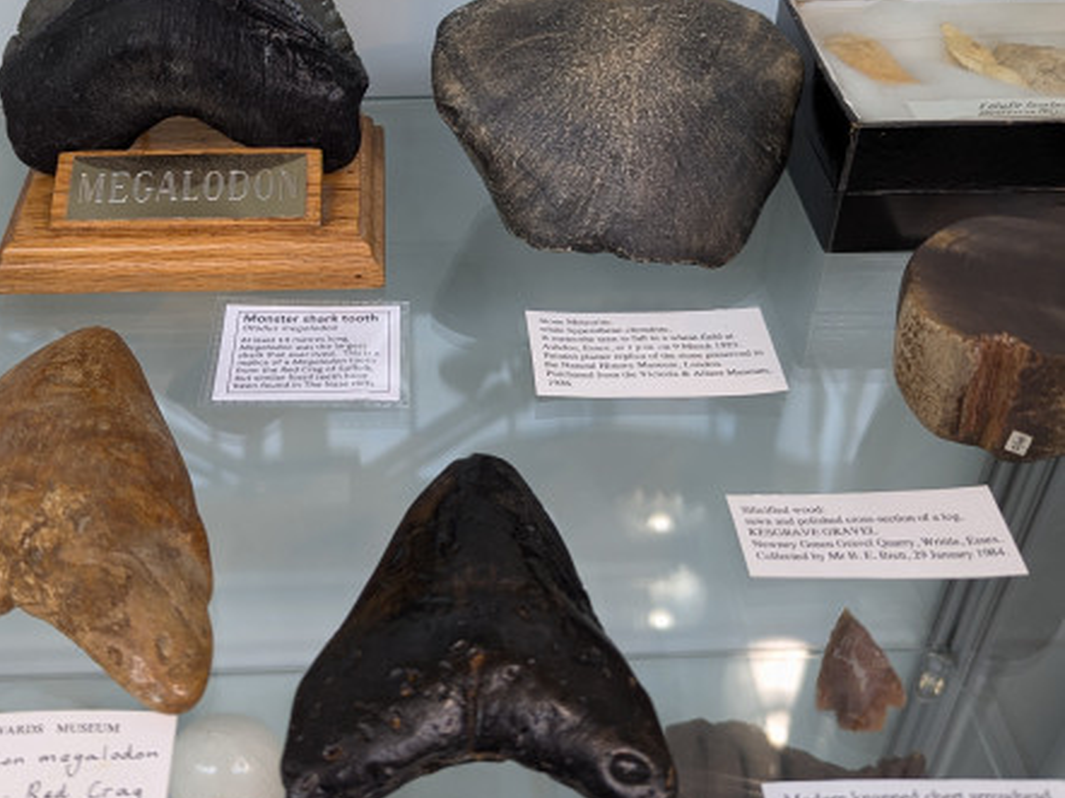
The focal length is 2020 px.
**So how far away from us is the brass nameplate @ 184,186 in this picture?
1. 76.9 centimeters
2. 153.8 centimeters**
1

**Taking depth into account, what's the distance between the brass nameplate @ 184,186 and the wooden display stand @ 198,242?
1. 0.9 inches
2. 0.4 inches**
1

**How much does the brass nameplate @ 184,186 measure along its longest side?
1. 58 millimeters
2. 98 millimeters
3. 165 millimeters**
2

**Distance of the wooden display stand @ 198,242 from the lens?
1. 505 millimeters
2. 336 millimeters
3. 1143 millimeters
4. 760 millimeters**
4

